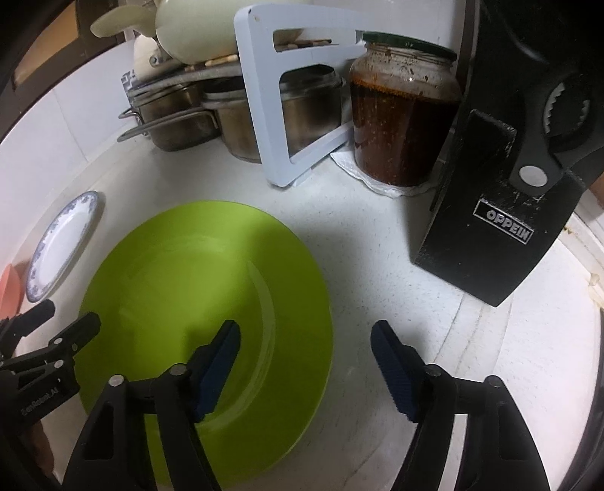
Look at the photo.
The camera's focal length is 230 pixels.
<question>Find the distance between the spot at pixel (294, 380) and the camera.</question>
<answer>around 4.0 inches</answer>
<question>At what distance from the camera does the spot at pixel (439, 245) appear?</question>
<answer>around 4.8 inches</answer>
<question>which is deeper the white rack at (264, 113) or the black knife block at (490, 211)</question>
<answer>the white rack</answer>
